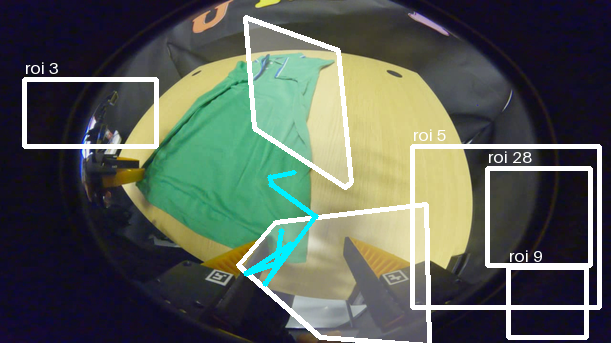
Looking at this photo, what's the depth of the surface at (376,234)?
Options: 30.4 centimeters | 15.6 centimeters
15.6 centimeters
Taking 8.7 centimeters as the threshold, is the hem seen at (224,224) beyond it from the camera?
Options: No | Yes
Yes
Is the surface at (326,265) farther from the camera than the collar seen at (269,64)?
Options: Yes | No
No
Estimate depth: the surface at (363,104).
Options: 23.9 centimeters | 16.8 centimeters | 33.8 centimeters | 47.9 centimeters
23.9 centimeters
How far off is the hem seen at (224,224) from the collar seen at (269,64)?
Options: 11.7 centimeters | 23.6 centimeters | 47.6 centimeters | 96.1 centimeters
47.6 centimeters
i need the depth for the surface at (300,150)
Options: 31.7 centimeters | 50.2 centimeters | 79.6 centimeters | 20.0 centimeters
20.0 centimeters
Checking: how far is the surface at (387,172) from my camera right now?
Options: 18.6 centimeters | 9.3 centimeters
18.6 centimeters
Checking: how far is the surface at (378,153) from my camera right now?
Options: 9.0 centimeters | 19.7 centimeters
19.7 centimeters
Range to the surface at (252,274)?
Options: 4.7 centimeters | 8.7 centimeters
8.7 centimeters
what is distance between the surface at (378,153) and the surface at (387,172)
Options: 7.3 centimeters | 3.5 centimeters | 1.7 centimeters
3.5 centimeters
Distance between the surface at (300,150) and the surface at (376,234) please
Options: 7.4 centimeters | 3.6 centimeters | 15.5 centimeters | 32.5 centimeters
15.5 centimeters
